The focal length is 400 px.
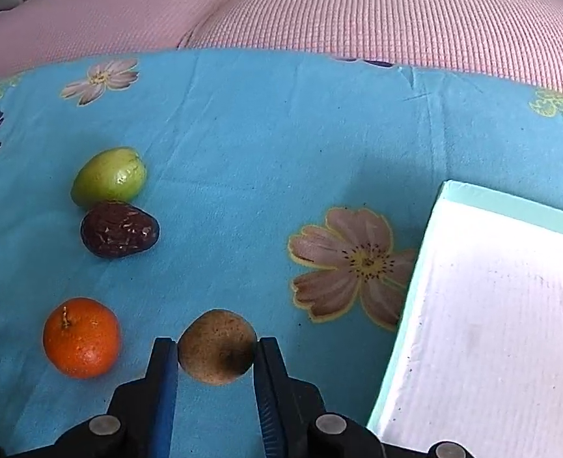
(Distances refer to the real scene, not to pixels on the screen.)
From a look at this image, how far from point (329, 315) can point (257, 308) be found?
3.4cm

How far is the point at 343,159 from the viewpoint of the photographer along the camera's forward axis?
24.9 cm

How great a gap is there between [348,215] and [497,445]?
5.60 inches

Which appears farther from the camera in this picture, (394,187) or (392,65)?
(392,65)

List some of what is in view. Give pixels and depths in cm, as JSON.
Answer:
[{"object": "small round tan fruit", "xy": [218, 347], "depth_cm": 11.7}]

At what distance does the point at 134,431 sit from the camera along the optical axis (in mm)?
73

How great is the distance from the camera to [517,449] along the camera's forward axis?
0.427 ft

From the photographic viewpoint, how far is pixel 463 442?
0.449 feet

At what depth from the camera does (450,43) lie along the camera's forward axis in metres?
0.350

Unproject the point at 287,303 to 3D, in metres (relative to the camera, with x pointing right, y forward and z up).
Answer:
(0.003, 0.190, -0.035)

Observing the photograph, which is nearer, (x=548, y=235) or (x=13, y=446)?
(x=13, y=446)

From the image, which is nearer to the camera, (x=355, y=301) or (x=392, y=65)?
(x=355, y=301)

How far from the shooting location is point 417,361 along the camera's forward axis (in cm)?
16.2

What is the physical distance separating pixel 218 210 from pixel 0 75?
0.518 metres

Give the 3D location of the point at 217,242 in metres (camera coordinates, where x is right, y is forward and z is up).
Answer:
(-0.035, 0.216, -0.007)

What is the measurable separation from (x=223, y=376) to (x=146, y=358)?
0.074m

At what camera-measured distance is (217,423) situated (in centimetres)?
15.3

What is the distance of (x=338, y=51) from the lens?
0.368m
